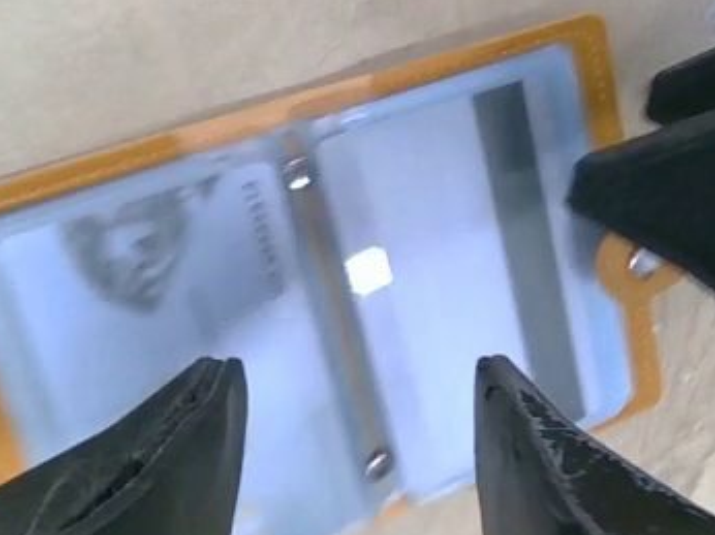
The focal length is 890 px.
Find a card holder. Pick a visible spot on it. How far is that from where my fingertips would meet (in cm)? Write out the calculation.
Where the fingertips would meet: at (357, 378), depth ≈ 14.8 cm
Card holder: at (333, 238), depth ≈ 18.6 cm
Ahead = object depth − fingertip depth = 18.6 − 14.8 = 3.8 cm
Right of the fingertips ≈ -0.7 cm
Down from the fingertips ≈ -2.3 cm
Straight-line distance = √(ahead² + right² + down²) = √(3.8² + (-0.7)² + (-2.3)²) = 4.5 cm
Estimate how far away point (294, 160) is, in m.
0.180
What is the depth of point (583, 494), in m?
0.087
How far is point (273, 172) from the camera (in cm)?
17.9
